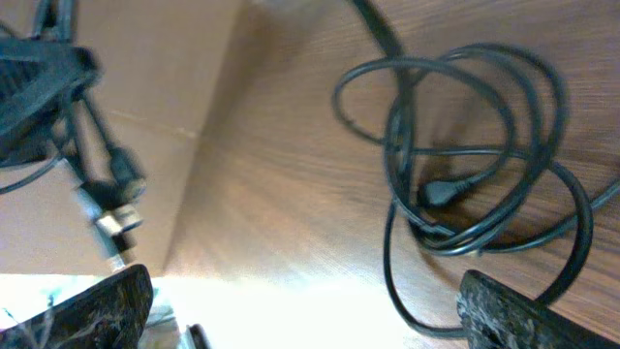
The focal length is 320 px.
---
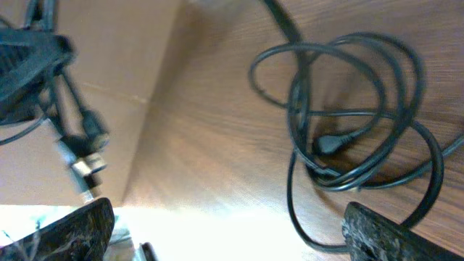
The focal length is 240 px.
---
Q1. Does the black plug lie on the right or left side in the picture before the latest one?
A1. right

